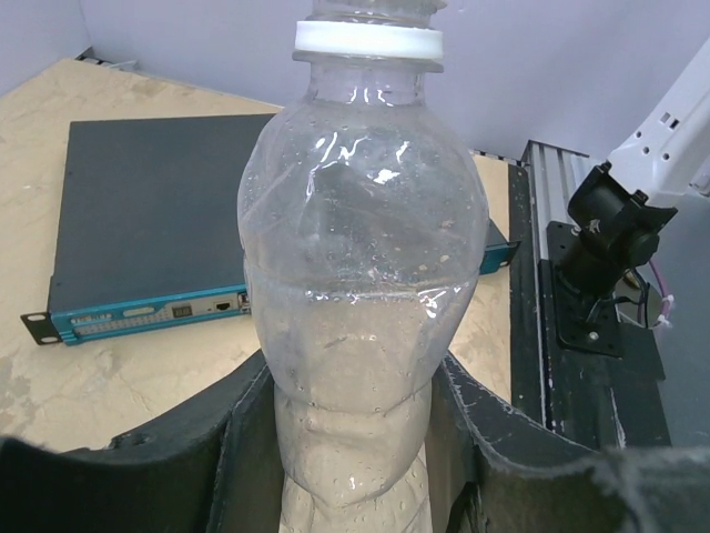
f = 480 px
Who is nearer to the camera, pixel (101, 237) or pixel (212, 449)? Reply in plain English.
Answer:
Between pixel (101, 237) and pixel (212, 449), the one more in the foreground is pixel (212, 449).
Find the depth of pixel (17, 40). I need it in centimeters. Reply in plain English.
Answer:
Relative to the camera, pixel (17, 40) sits at a depth of 67.9 cm.
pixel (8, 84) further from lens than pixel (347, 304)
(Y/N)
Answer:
Y
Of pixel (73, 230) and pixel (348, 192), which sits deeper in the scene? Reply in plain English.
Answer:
Of pixel (73, 230) and pixel (348, 192), the camera is farther from pixel (73, 230).
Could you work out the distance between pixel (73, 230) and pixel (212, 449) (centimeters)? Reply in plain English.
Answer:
The 3D distance between pixel (73, 230) and pixel (212, 449) comes to 46.1 cm.
